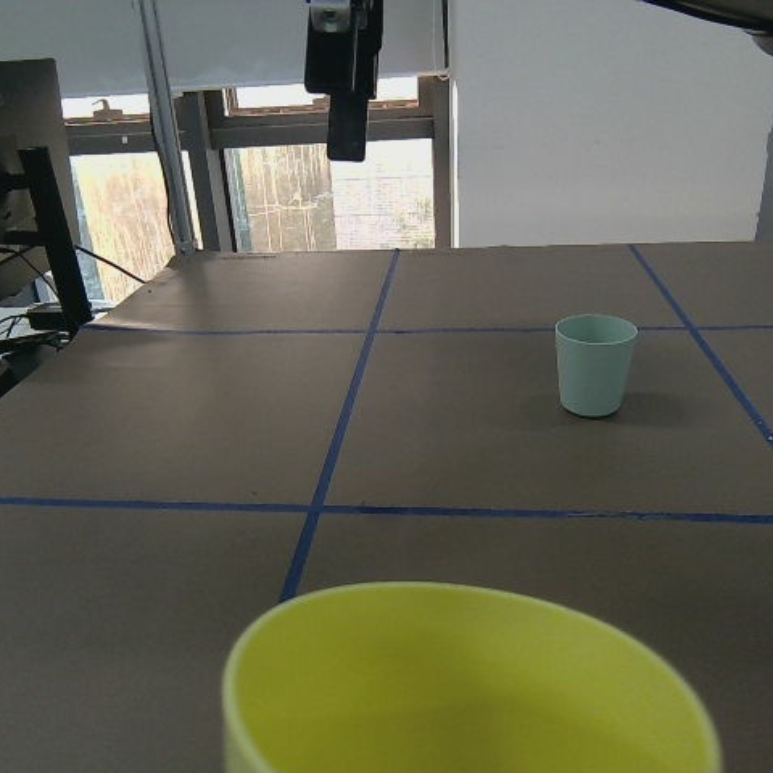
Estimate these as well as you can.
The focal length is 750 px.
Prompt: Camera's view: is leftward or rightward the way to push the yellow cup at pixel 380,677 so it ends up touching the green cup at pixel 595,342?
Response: Rightward.

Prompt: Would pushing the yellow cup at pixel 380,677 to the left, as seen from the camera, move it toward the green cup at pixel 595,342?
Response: No.

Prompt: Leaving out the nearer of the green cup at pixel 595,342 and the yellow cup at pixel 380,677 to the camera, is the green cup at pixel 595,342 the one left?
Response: Yes.

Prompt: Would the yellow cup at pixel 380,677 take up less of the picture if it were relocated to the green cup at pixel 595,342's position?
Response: Yes.

